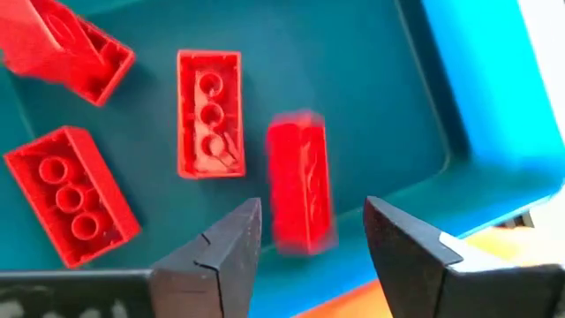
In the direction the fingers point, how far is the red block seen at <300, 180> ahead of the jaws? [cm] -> 3.1
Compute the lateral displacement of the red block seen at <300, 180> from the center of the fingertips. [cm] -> 0.4 to the left
